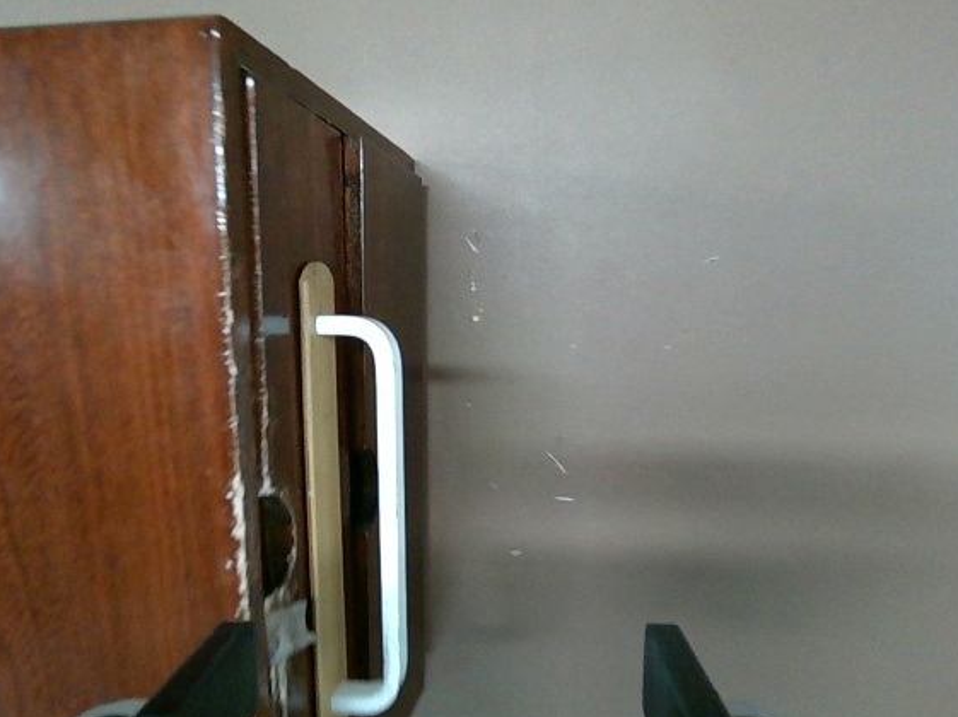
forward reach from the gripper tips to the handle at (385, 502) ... 93 mm
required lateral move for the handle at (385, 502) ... left
